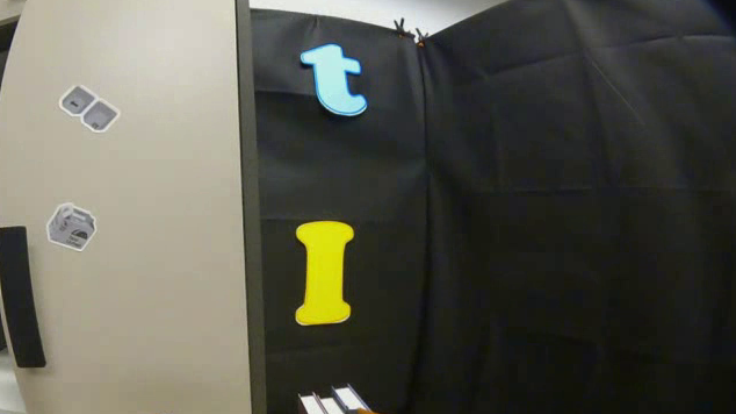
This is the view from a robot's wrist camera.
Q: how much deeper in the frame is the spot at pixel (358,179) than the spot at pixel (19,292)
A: I'd say 35.4 inches.
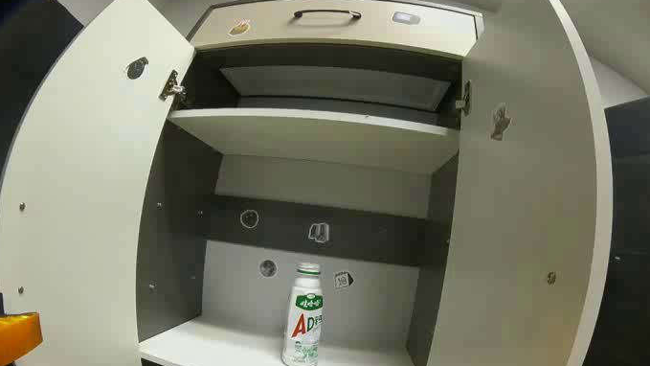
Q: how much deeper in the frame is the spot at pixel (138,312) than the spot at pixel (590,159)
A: I'd say 10.8 inches.
